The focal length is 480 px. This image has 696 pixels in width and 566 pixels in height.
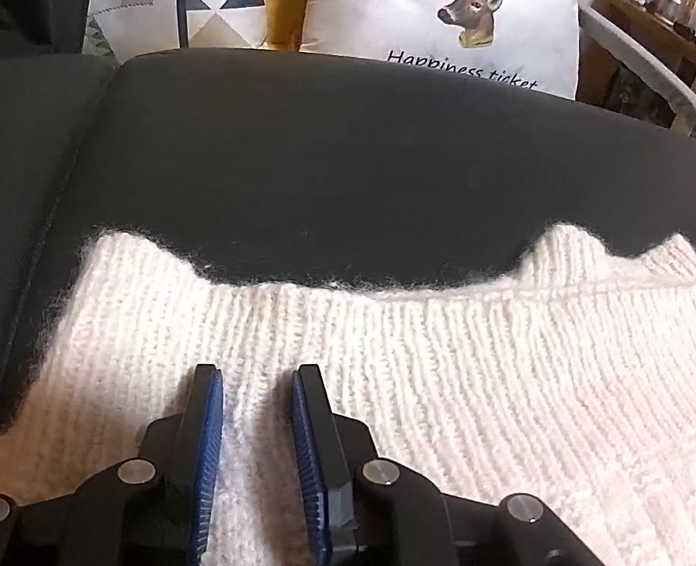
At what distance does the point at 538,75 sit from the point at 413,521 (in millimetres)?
823

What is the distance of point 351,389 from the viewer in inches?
5.14

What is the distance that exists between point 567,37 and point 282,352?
0.837 meters

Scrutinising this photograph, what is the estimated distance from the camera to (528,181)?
9.67 inches

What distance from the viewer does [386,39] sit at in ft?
2.083

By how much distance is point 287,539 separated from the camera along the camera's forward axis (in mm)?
100

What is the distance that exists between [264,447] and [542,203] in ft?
0.626

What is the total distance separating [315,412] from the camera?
0.102 m

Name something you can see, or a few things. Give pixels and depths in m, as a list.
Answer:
- black handbag (12, 2): 0.405 m
- cream knitted sweater (531, 402): 0.137 m
- wide dark grey padded table (337, 146): 0.230 m

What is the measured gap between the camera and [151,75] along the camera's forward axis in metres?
0.250

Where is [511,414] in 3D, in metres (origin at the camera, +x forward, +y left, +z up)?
(0.133, -0.050, -0.039)

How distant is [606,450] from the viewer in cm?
12.9

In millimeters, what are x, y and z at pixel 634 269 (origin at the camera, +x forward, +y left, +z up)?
(193, -135, 4)

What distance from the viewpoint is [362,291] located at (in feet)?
0.555

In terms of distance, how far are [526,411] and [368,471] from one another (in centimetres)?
7.2

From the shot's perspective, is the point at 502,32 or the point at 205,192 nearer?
the point at 205,192

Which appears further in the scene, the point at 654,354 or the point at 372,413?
the point at 654,354

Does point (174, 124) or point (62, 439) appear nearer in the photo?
point (62, 439)
